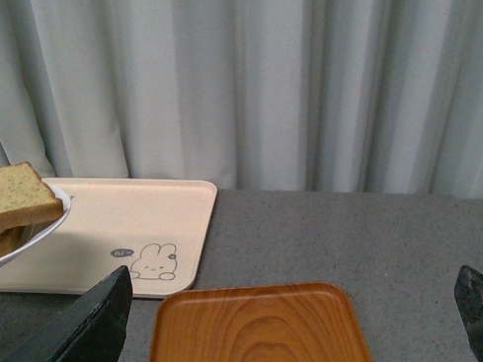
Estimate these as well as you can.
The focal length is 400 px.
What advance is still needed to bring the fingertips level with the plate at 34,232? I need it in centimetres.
Approximately 22.5 cm
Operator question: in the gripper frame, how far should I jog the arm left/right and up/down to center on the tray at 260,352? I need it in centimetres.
Left: 0.2 cm; down: 27.9 cm
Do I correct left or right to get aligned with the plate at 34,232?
Left
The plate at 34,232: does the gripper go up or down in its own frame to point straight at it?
Down
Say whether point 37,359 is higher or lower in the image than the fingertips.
Lower
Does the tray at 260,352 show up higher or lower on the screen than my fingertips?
Lower
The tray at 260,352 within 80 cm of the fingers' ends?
Yes
